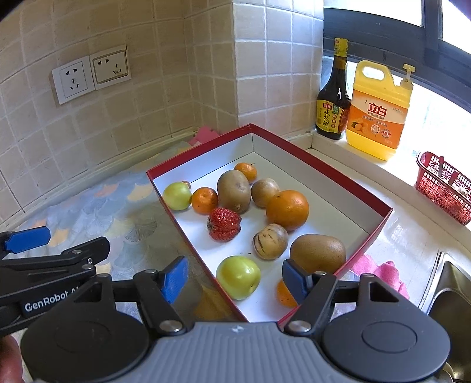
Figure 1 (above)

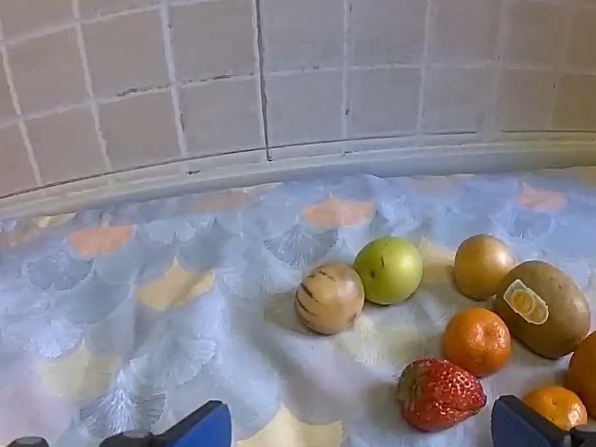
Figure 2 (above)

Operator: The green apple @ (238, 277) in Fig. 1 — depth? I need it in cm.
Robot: About 22.5 cm
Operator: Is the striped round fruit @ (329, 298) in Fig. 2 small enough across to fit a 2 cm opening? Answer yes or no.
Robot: No
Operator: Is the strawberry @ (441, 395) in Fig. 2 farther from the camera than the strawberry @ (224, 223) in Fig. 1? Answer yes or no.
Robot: No
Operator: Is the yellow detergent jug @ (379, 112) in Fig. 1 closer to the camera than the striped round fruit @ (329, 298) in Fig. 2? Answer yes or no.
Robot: No
